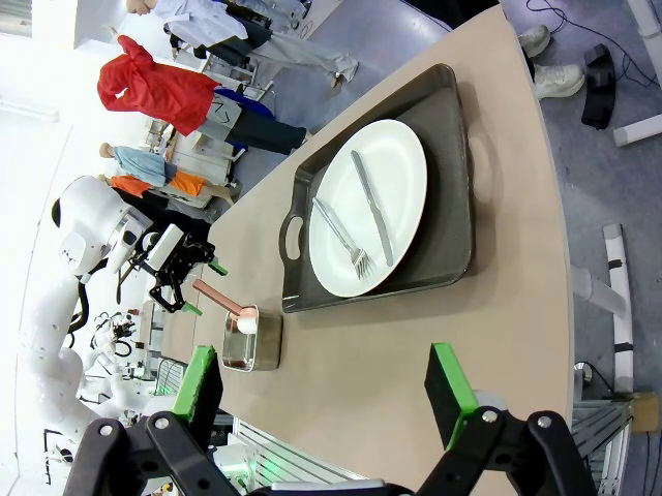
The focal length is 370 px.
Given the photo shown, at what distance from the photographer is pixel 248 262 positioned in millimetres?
901

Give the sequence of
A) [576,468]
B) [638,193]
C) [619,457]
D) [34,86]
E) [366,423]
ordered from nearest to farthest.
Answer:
1. [576,468]
2. [366,423]
3. [619,457]
4. [638,193]
5. [34,86]

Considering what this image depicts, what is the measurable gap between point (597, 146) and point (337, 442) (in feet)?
4.10

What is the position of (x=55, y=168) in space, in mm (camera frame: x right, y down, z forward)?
(-3913, -1207, 4189)

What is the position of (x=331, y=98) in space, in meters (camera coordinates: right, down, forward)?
(-0.004, -1.193, 2.713)

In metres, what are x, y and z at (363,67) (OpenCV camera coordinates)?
(0.221, -1.312, 2.412)

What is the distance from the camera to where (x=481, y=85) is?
0.40 meters

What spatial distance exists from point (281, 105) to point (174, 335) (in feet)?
8.12

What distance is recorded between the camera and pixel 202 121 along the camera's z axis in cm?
217.0

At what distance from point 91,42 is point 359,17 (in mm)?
3622

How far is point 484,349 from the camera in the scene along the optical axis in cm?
33.5

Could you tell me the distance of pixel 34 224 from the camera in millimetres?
4053

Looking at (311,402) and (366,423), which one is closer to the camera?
(366,423)

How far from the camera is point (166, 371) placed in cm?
255.3

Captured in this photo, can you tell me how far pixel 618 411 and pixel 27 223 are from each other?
236.12 inches

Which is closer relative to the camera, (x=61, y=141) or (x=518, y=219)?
(x=518, y=219)

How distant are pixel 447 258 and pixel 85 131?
223.08 inches

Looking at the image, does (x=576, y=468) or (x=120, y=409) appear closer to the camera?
(x=576, y=468)

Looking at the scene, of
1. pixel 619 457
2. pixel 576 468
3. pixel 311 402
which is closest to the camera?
pixel 576 468

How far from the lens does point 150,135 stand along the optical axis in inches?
186.79

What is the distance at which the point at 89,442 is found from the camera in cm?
8.0

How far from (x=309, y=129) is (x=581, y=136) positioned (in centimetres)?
220.0

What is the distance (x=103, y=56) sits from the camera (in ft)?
12.62
